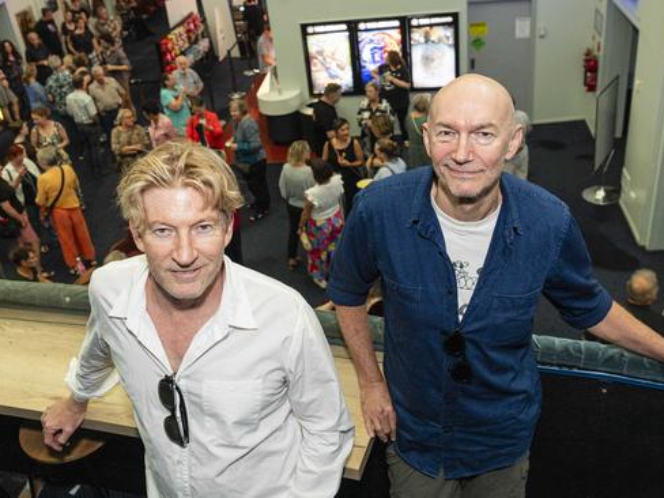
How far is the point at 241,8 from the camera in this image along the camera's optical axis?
15.8m

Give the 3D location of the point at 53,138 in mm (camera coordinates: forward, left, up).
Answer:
(8619, 3306, 1318)

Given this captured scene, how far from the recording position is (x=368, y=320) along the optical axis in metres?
2.45

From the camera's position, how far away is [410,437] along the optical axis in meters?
2.20

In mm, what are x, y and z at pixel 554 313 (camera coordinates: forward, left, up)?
(6691, -2049, -595)

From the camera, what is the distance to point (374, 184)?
6.58 feet

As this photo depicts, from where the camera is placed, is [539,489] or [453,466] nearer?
[453,466]

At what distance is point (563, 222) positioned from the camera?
194 cm

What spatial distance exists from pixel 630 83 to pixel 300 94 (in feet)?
15.7

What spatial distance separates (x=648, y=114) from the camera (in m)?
7.51

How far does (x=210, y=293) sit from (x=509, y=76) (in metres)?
9.93

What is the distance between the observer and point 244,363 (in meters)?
1.83

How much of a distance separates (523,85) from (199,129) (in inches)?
205

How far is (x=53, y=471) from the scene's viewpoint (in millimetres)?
3837

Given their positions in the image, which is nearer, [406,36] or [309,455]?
[309,455]

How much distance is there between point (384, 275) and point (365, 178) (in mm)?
5919

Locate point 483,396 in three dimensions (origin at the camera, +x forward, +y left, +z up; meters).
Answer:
(2.07, -0.43, -0.42)

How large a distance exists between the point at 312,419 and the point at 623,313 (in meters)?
0.97

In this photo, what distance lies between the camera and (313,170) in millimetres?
6593

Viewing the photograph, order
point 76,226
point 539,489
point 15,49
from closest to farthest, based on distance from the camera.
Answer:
point 539,489, point 76,226, point 15,49

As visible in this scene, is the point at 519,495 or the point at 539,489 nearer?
the point at 519,495

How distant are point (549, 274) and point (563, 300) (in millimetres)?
150

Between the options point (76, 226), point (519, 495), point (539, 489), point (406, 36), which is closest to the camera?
point (519, 495)
